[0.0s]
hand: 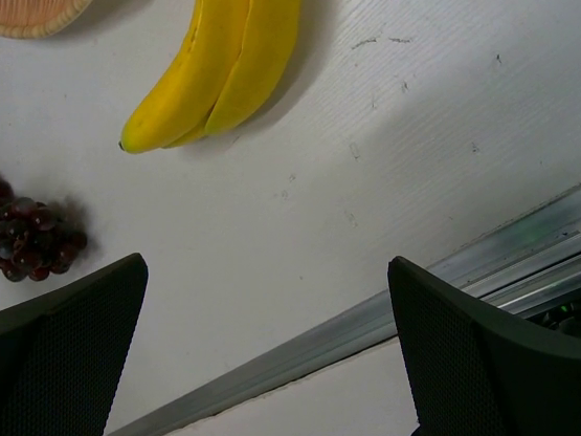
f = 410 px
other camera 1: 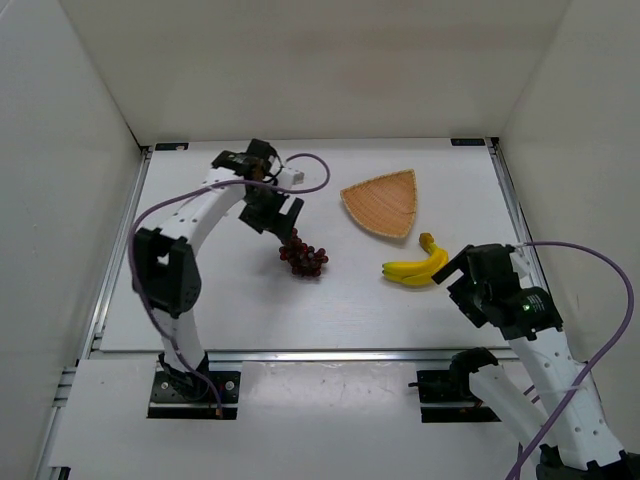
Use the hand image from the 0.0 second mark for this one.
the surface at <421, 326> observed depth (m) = 0.116
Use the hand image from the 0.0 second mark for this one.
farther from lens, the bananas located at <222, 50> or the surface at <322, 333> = surface at <322, 333>
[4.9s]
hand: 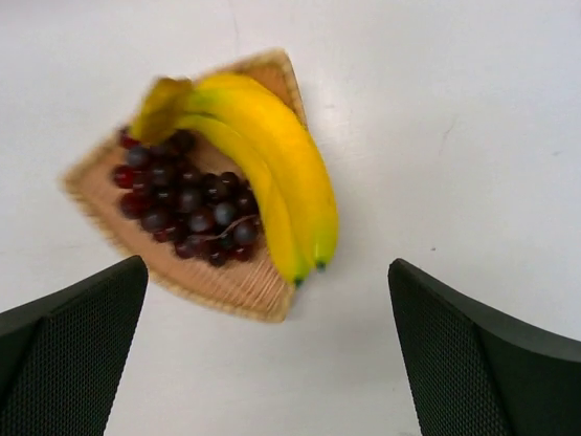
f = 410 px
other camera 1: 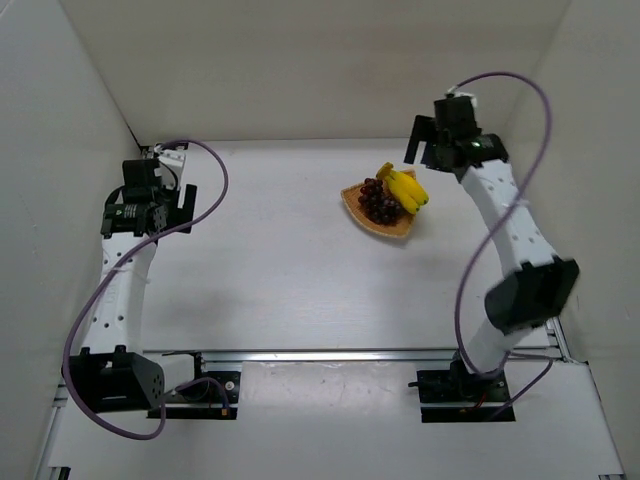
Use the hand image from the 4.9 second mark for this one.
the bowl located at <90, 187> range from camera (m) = 0.388
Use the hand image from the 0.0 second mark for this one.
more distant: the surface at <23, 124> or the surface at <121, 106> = surface at <23, 124>
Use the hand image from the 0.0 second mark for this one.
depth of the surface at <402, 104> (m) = 0.252
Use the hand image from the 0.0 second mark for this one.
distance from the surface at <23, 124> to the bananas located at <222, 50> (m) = 0.291
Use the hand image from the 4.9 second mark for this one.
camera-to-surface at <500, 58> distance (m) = 0.395
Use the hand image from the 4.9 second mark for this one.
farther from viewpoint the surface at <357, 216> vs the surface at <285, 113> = surface at <357, 216>
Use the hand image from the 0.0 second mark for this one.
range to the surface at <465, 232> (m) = 0.262
